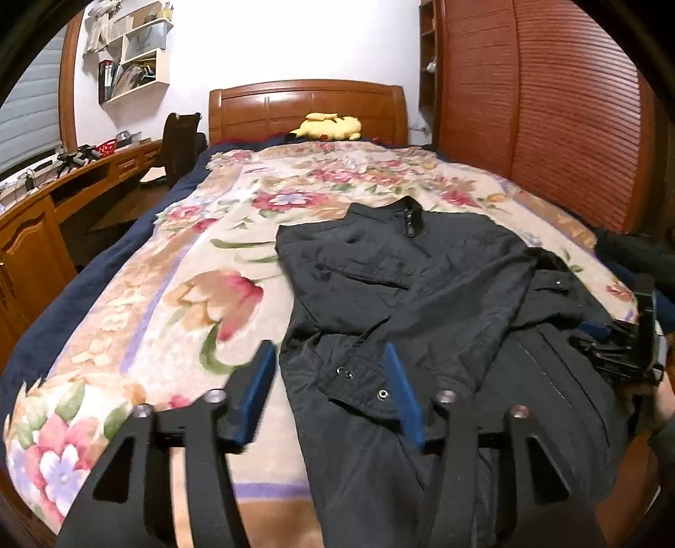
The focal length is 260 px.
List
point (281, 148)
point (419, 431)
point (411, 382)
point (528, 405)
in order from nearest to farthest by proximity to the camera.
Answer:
point (419, 431)
point (411, 382)
point (528, 405)
point (281, 148)

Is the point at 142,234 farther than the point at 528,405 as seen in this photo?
Yes

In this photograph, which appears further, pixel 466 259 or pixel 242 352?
pixel 466 259

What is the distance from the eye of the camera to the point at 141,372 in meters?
0.229

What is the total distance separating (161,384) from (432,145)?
1892mm

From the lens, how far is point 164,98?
50.44 inches

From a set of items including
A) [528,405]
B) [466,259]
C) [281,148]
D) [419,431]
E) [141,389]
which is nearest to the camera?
[419,431]

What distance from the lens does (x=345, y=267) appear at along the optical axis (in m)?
0.361

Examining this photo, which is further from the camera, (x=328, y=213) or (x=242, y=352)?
(x=328, y=213)

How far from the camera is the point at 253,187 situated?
2.491ft

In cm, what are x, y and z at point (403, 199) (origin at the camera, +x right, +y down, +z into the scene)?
(17.2, -20.4, 58.9)

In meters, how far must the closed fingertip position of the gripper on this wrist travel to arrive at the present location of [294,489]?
0.119

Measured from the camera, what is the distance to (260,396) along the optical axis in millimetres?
83

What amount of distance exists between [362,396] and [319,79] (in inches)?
78.35

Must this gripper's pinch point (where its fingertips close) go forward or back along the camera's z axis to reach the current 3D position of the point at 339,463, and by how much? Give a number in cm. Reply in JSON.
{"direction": "forward", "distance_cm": 3.2}

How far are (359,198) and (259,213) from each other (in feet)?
0.895

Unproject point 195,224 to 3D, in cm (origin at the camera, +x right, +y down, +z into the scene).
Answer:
(-33.0, -14.2, 55.7)

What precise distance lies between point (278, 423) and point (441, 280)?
28.7 cm

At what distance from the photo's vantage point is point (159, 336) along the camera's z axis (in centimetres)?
28.0

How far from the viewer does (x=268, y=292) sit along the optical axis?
0.357 meters

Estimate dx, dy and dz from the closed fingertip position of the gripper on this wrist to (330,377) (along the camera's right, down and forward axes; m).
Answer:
(-0.001, 0.054, 0.105)

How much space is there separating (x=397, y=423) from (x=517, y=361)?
0.495 ft

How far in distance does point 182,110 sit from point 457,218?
1.997 meters

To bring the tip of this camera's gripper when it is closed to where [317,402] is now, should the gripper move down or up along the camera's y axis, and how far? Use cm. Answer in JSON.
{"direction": "down", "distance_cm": 6.9}

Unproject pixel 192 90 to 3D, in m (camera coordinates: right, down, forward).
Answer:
(-1.029, -1.426, 1.314)

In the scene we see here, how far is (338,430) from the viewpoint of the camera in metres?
0.190

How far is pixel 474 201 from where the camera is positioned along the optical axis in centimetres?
70.4
